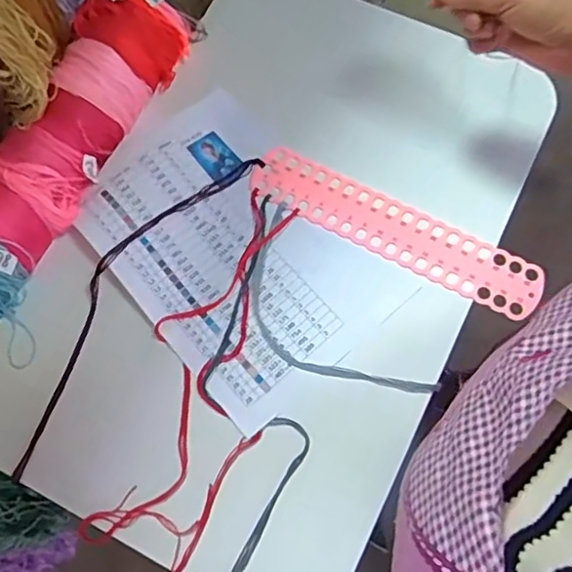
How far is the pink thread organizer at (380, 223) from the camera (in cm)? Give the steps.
Edge pixels: (258, 169), (540, 302)
Physical size ≈ 30.1 cm
Size in pixels = √((540 - 258)² + (302 - 169)²) = 312 px
Focal length ≈ 610 px
Depth = focal length × physical size / size in pixels = 610 × 30.1 / 312 = 58.8 cm
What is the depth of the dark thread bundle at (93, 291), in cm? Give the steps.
Edge pixels: (259, 157), (12, 475)
Physical size ≈ 37.3 cm
Size in pixels = √((259 - 12)² + (475 - 157)²) = 403 px
Depth = focal length × physical size / size in pixels = 610 × 37.3 / 403 = 56.5 cm
